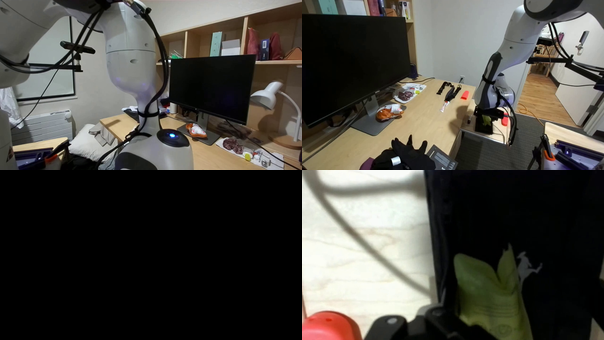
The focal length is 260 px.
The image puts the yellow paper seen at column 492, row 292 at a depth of 13.6 centimetres.
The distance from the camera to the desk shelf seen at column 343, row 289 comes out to 18.0 centimetres.
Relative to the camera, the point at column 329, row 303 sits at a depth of 18.5 centimetres.
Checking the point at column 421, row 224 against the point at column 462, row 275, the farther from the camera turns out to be the point at column 421, row 224.
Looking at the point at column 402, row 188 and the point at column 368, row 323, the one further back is the point at column 368, row 323.
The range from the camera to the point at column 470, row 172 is 13.8 centimetres.
